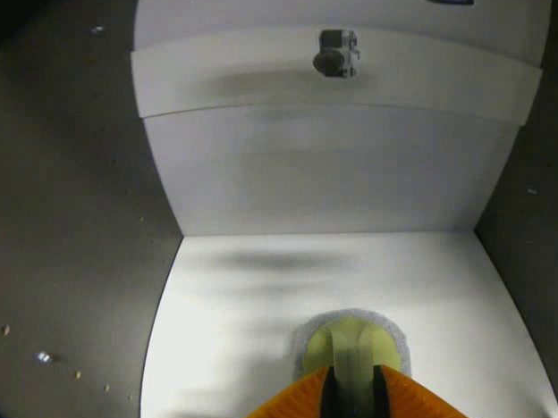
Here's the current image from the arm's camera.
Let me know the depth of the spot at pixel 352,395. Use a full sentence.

The depth of the spot at pixel 352,395 is 10.2 cm.

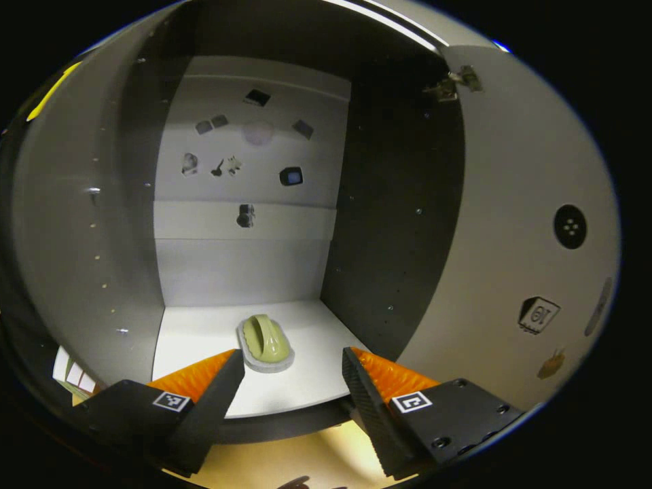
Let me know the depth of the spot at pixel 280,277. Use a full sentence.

The depth of the spot at pixel 280,277 is 45.7 cm.

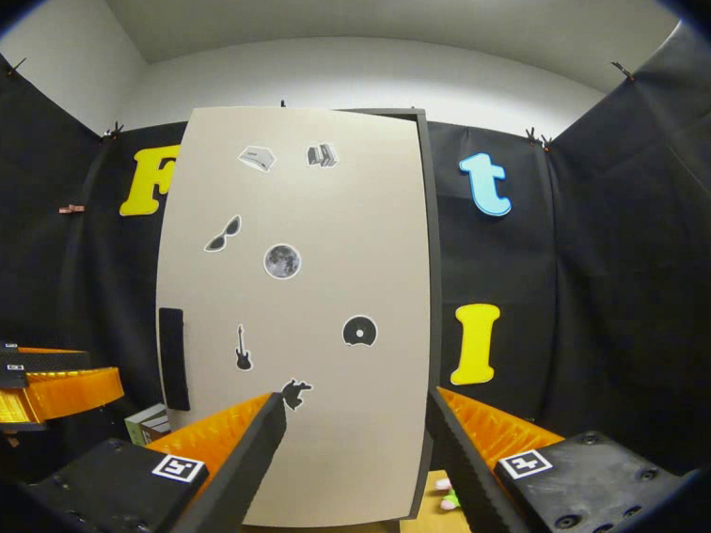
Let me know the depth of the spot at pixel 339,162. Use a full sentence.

The depth of the spot at pixel 339,162 is 43.3 cm.

